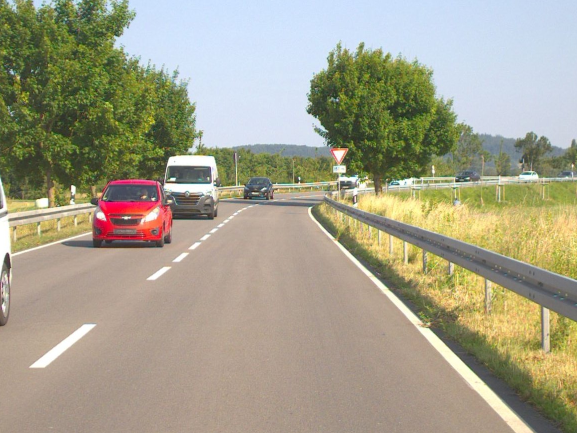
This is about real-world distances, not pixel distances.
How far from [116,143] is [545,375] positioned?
56.9 metres

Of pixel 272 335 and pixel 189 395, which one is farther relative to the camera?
pixel 272 335

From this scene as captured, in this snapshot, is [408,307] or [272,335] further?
[408,307]

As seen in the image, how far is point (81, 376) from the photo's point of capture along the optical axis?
516 inches

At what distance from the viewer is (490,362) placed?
556 inches

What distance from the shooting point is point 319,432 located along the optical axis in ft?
34.2

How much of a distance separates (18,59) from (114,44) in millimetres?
4870

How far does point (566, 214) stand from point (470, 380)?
17355 millimetres

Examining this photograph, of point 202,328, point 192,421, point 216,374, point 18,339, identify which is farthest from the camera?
point 202,328

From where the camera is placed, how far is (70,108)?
68001 mm

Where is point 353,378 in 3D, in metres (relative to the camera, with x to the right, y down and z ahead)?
(0.50, 1.22, 13.03)

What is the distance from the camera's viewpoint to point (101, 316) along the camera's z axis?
18785 millimetres

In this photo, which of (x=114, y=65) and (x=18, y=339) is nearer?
(x=18, y=339)

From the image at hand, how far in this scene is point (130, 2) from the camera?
235 feet

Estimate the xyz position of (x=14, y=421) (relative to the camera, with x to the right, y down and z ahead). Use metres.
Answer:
(-1.71, 1.27, 10.70)

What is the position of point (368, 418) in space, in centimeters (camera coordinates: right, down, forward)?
(51, 128, 1094)

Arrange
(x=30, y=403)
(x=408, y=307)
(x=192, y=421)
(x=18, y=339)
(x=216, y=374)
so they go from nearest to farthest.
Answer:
(x=192, y=421)
(x=30, y=403)
(x=216, y=374)
(x=18, y=339)
(x=408, y=307)

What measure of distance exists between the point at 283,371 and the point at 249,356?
1068 millimetres

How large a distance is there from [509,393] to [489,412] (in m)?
0.92

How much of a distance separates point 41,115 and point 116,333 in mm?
50847

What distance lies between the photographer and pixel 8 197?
17.1 meters

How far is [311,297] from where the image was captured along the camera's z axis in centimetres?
2193

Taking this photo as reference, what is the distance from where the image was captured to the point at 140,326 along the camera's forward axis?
1744cm
